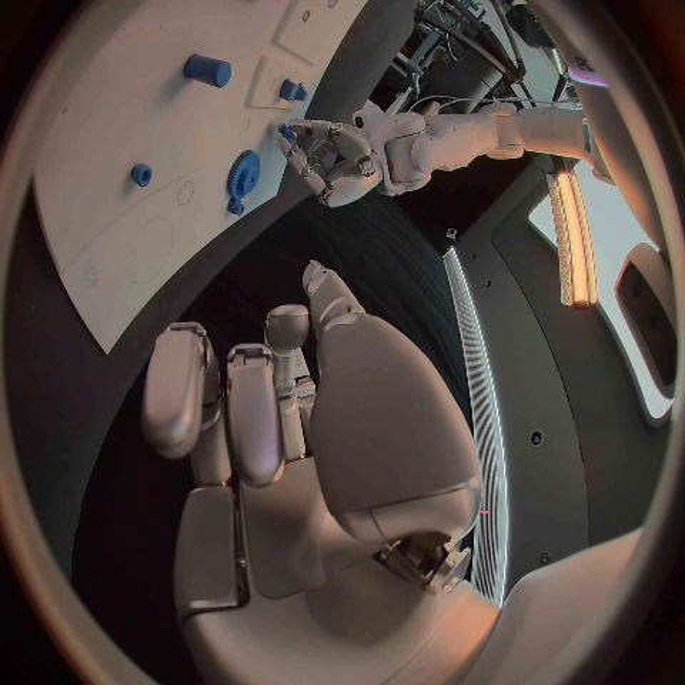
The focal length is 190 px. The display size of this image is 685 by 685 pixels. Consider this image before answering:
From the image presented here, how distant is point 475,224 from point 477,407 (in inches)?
100.13

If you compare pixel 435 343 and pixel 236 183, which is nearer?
pixel 236 183

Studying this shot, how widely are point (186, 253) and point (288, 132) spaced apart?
20.3 centimetres

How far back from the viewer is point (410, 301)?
1.454 meters

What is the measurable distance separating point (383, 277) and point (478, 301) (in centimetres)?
170.9

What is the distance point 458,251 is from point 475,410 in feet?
7.202

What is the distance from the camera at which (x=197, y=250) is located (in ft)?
0.731

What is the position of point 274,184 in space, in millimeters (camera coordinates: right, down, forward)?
(-131, -264, 337)

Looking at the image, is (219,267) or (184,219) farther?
(219,267)

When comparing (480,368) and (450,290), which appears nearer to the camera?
(480,368)

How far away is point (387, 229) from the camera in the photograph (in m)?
1.764

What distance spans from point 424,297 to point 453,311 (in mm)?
852

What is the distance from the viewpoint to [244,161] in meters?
0.195

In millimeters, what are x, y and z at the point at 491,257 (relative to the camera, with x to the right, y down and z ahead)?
(2176, -956, 2084)

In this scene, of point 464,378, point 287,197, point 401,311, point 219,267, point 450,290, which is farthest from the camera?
point 450,290

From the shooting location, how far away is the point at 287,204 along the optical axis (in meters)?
0.504

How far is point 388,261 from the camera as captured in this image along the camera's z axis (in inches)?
57.71

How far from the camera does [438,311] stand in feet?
6.039

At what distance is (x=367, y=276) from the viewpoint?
1177 mm

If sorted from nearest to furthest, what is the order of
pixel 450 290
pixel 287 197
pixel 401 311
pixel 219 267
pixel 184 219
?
pixel 184 219 → pixel 219 267 → pixel 287 197 → pixel 401 311 → pixel 450 290

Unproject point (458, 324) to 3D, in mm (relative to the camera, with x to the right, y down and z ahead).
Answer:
(1573, -181, 2188)

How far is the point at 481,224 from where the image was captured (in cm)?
241.7

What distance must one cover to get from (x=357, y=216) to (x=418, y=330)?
885mm
